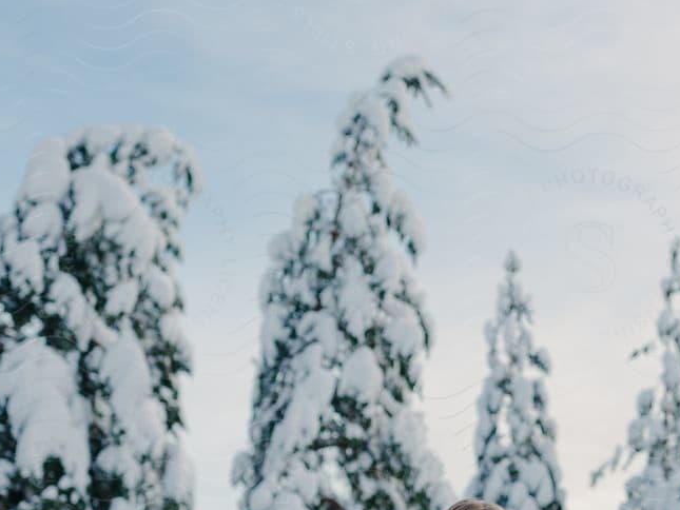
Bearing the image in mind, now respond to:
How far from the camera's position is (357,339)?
48.2 feet

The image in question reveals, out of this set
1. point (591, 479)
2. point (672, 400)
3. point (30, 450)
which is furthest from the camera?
point (591, 479)

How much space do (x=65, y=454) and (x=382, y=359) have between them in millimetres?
3617

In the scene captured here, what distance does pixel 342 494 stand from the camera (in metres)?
14.3

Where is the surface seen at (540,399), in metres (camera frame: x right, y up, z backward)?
(3.85, -2.78, -24.44)

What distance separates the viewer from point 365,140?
1559cm

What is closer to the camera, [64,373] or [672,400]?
[64,373]

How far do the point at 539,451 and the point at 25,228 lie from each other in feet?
40.0

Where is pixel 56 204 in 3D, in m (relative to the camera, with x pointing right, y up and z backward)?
(-3.23, 0.55, -15.41)

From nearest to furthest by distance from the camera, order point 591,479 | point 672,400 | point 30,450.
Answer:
point 30,450 → point 672,400 → point 591,479

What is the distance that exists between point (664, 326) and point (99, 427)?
950 centimetres

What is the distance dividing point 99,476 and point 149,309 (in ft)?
6.91

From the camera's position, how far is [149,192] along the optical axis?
641 inches

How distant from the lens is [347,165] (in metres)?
15.6

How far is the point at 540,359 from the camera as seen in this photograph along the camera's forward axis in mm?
24987

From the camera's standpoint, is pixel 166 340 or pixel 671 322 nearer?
pixel 166 340

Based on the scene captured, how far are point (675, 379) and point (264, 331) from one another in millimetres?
7256

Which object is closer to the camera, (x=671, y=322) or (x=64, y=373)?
(x=64, y=373)

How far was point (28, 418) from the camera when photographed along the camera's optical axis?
14138 millimetres

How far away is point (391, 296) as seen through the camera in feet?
49.1

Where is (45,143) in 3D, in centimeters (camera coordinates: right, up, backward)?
(-341, 127, -1577)

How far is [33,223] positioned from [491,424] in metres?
12.0

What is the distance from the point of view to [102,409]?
48.9 feet
